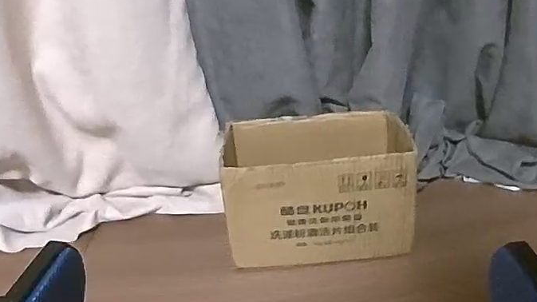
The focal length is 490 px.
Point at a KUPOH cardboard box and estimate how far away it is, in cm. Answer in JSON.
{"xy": [325, 188], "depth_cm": 55.8}
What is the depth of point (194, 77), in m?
0.693
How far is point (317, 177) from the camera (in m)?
0.553
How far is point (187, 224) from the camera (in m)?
0.713
